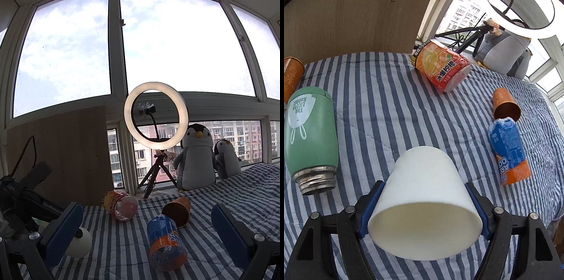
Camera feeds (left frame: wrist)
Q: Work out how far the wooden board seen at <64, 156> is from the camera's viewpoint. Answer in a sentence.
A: Relative to the camera, the wooden board seen at <64, 156> sits at a depth of 22.4 in.
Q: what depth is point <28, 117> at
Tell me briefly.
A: Point <28, 117> sits 24.1 in from the camera.
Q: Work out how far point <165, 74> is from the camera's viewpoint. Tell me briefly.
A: Point <165, 74> appears at a camera distance of 27.8 in.
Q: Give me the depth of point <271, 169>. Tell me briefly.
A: In camera coordinates, point <271, 169> has a depth of 19.2 in.
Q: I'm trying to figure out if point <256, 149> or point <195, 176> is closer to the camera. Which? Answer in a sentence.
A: Of the two, point <256, 149> and point <195, 176>, the one nearest the camera is point <195, 176>.
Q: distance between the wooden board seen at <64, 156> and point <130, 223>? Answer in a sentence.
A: From the wooden board seen at <64, 156> to point <130, 223> it is 14.9 in.
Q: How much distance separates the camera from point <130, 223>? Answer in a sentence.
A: Relative to the camera, point <130, 223> sits at a depth of 15.1 in.
